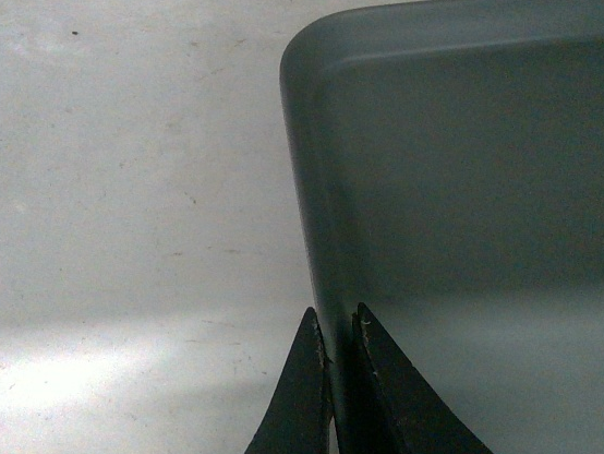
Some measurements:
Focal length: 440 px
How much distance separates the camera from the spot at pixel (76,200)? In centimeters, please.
Depth: 14.0 centimeters.
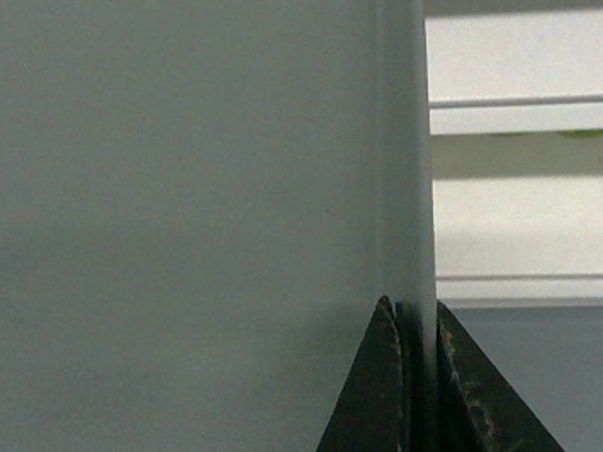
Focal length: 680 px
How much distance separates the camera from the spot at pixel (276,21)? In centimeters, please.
Depth: 14.0 centimeters.
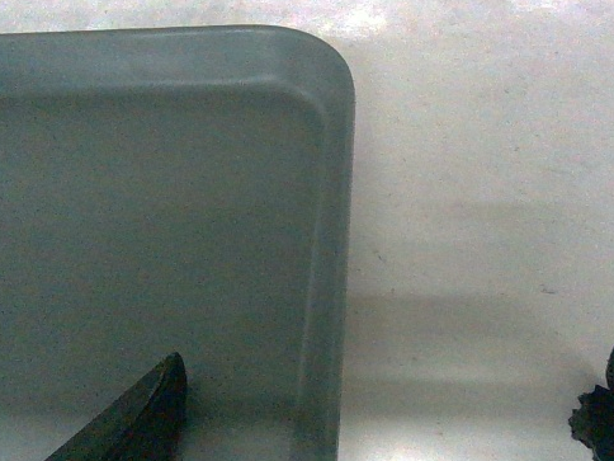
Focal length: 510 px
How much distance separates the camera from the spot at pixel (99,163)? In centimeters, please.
Depth: 15.1 centimeters.
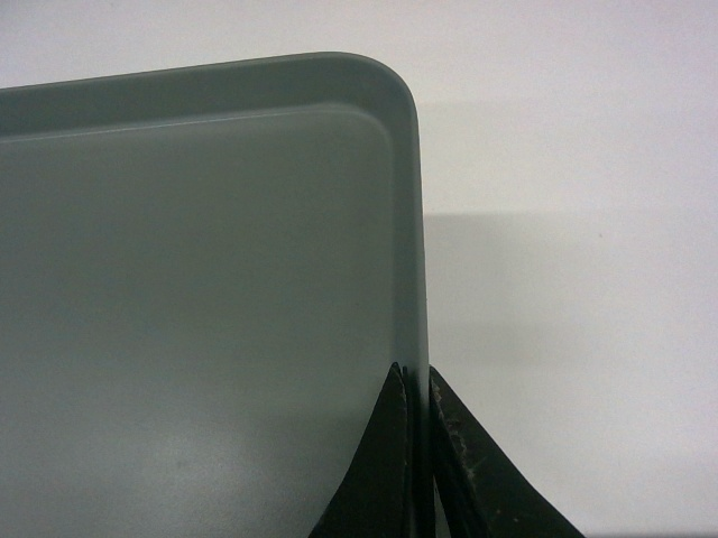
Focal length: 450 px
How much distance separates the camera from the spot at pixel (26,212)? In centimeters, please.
Depth: 15.5 centimeters.
